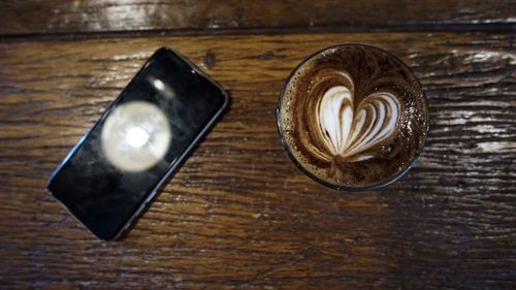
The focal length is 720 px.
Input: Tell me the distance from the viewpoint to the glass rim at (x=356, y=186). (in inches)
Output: around 18.3 inches
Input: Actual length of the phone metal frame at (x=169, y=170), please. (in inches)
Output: around 5.4 inches
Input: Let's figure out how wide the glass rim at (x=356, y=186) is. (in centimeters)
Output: around 9.6 centimeters
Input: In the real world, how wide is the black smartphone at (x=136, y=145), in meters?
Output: around 0.064 meters
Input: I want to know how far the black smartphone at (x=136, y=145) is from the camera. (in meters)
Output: around 0.504 meters
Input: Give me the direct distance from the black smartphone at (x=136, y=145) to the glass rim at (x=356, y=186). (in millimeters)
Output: around 157 millimeters
